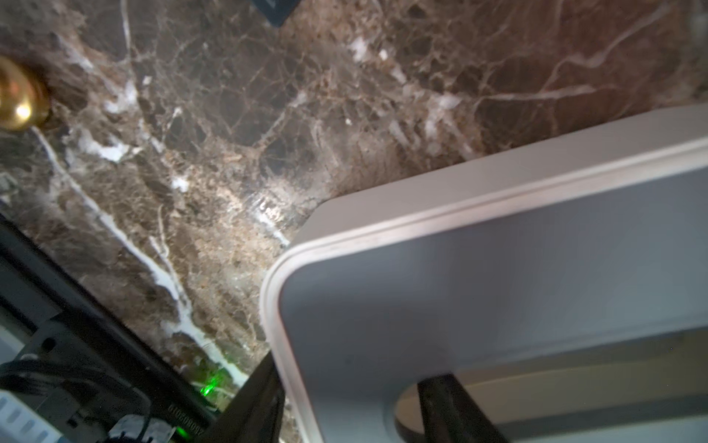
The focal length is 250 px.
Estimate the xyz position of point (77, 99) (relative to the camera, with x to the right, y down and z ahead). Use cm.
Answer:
(-13.0, -5.2, 11.9)

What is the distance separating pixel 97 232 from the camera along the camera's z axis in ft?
0.444

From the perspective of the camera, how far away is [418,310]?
0.211ft

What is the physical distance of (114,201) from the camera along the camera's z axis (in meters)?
0.130

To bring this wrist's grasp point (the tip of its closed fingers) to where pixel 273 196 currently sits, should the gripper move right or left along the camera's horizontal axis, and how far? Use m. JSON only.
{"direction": "left", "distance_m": 0.037}

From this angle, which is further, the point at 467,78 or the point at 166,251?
the point at 166,251

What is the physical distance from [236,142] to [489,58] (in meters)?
0.117

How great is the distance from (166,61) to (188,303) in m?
0.117

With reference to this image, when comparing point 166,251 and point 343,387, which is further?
point 166,251

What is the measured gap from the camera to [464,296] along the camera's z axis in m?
0.064

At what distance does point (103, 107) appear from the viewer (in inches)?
4.69

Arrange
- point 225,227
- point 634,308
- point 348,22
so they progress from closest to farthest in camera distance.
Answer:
1. point 634,308
2. point 348,22
3. point 225,227

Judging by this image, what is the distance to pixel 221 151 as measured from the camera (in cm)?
12.0

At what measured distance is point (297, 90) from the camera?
0.112 meters

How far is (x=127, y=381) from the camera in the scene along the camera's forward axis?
14.4 centimetres

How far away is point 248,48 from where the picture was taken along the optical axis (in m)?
0.109

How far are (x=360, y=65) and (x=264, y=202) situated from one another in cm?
7.4

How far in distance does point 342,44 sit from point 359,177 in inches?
2.11

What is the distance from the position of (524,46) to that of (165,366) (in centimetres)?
24.5

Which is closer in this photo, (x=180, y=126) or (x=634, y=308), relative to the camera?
(x=634, y=308)

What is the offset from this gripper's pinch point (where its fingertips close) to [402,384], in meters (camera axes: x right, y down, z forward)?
(0.015, -0.006, -0.026)

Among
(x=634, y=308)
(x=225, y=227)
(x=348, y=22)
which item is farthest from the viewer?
(x=225, y=227)

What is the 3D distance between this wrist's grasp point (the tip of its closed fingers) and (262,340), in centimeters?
7.3

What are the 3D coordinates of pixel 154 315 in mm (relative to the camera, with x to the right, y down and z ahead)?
(-114, 55, 146)

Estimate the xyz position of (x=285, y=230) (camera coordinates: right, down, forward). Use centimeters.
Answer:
(-3.2, 0.7, 12.8)

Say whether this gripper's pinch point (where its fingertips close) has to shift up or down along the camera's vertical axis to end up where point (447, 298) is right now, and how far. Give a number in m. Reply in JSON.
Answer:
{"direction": "up", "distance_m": 0.030}

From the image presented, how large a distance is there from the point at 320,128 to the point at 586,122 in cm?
11.6
